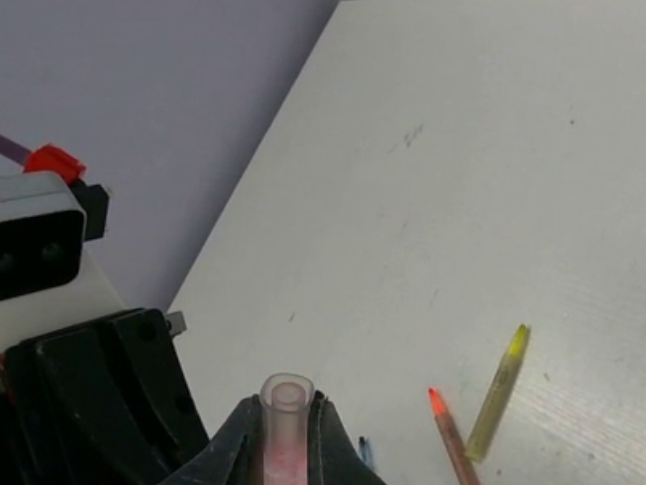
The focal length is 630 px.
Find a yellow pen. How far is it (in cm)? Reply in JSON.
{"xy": [502, 386], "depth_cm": 46.2}
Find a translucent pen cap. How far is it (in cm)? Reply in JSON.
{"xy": [288, 394], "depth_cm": 14.5}
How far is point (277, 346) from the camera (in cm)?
65.0
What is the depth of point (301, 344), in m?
0.627
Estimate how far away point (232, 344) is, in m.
0.700
